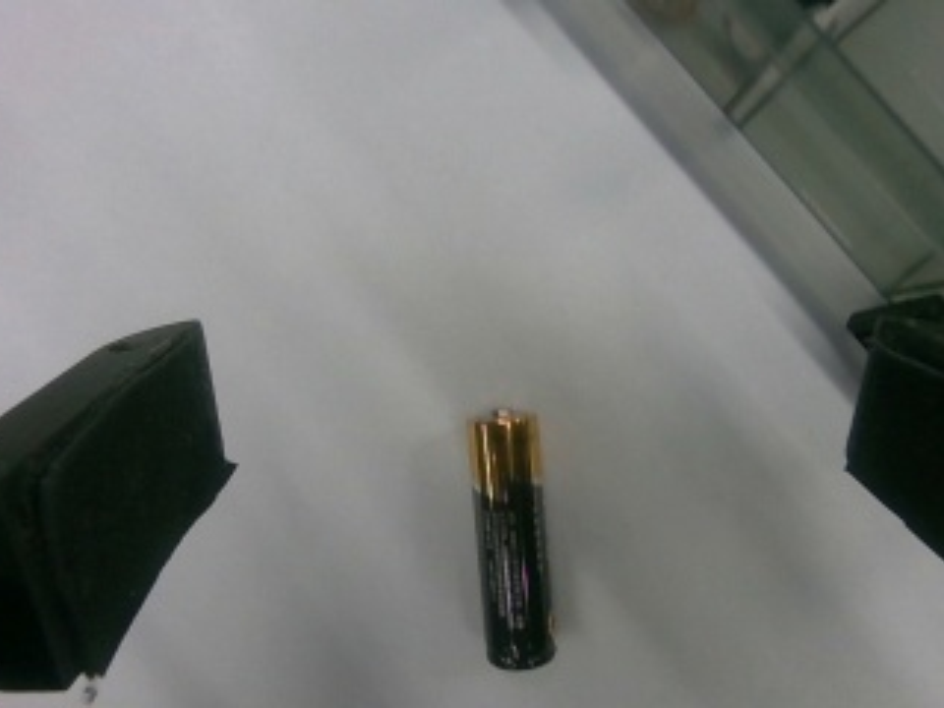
**Compute the real length of the battery at 505,464. (in centimetres) No need to be exact. Number only.**
5

**I'm wondering whether the battery at 505,464 is less wide than 3cm.**
yes

**What's the depth of the battery at 505,464 in this frame, in centimetres? No need to be exact. Number only.**
12

